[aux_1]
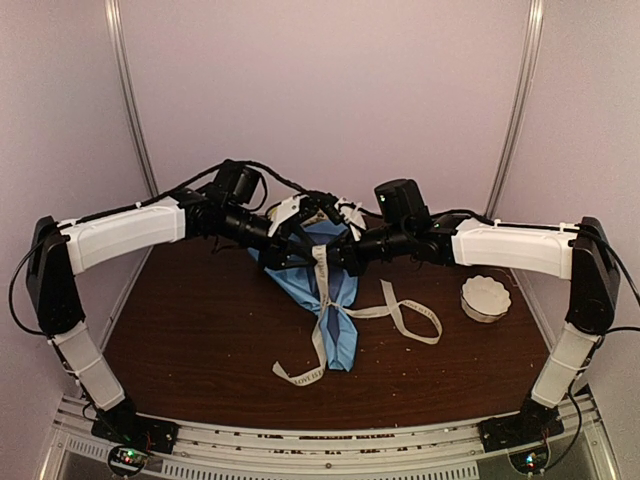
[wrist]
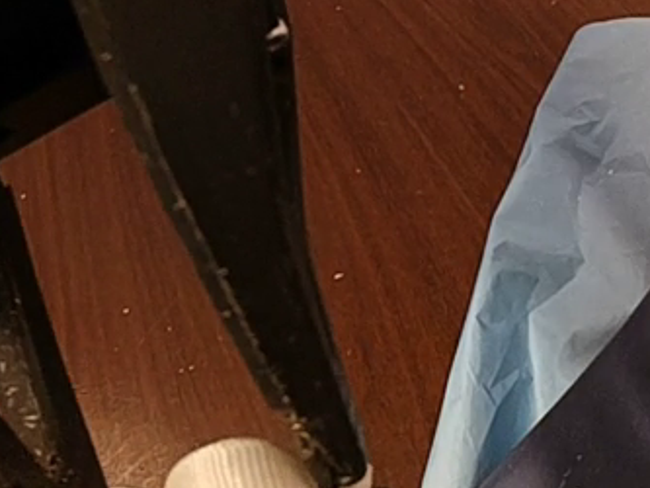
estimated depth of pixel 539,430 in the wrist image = 19.7 cm
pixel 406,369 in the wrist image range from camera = 32.3 cm
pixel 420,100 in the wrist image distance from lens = 41.5 cm
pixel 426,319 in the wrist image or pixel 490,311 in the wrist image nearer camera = Pixel 490,311 in the wrist image
